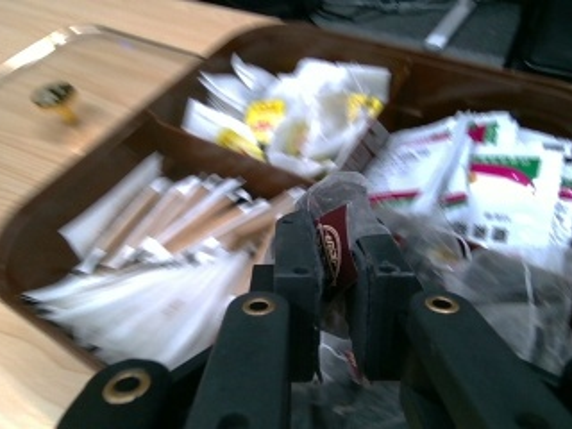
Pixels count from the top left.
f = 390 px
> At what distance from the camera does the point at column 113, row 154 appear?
0.228 metres
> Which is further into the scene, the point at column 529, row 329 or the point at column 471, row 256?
the point at column 471, row 256
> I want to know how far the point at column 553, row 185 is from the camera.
0.196 metres
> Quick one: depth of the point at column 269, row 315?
0.068 metres
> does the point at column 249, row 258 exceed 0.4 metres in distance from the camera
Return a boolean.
false
